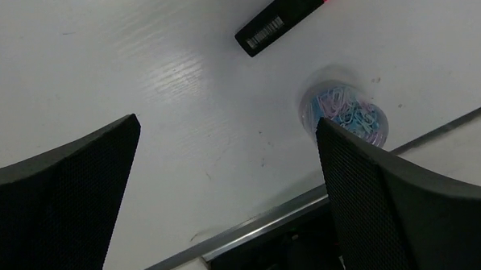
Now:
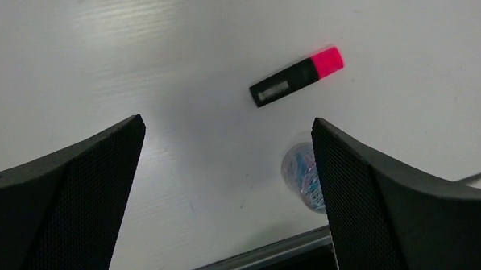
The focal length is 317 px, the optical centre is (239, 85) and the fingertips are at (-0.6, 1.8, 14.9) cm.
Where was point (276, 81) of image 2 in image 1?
[265, 21]
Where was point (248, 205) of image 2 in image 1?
[269, 162]
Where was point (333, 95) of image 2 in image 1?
[350, 14]
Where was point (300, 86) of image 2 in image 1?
[300, 18]
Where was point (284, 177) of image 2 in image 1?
[304, 125]
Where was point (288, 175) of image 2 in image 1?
[306, 125]
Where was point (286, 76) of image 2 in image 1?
[276, 12]
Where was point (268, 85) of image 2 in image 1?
[256, 29]
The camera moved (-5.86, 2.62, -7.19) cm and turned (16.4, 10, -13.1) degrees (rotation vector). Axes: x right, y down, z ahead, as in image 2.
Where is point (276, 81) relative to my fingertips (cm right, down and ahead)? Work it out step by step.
Match in image 1: (265, 21)
Lens distortion: small
Without the rotation = (265, 21) rotated by (-16.4, -10, 13.1) degrees = (213, 113)
Disparity in x = 213 - 276 = -63 px
Pixels from centre = 213 - 239 = -26 px
Depth = (focal length · move right - pixels from centre · move ahead) / disparity = (317 · (-5.86) - (-26) · (-7.19)) / (-63) = (-1857.62 - 186.94) / (-63) = -2044.56 / (-63) = 32.5 cm
Right of the camera = (x - centre x) · depth / focal length = (276 - 239) · 32.5 / 317 = 3.8 cm
Down from the camera = (y - centre y) · depth / focal length = (81 - 85) · 32.5 / 317 = -0.4 cm
From the fingertips = (right, down, depth) - fingertips = (3.8, -0.4, 32.5) - (-0.6, 1.8, 14.9) = (4.4, -2.2, 17.6) cm
Between the fingers? no
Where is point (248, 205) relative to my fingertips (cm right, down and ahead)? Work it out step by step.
Match in image 1: (269, 162)
Lens distortion: small
Without the rotation = (269, 162) rotated by (-16.4, -10, 13.1) degrees = (182, 267)
Disparity in x = 182 - 248 = -66 px
Pixels from centre = 182 - 239 = -57 px
Depth = (focal length · move right - pixels from centre · move ahead) / disparity = (317 · (-5.86) - (-57) · (-7.19)) / (-66) = (-1857.62 - 409.83) / (-66) = -2267.45 / (-66) = 34.4 cm
Right of the camera = (x - centre x) · depth / focal length = (248 - 239) · 34.4 / 317 = 1.0 cm
Down from the camera = (y - centre y) · depth / focal length = (205 - 85) · 34.4 / 317 = 13.0 cm
From the fingertips = (right, down, depth) - fingertips = (1.0, 13.0, 34.4) - (-0.6, 1.8, 14.9) = (1.6, 11.2, 19.5) cm
Between the fingers? no
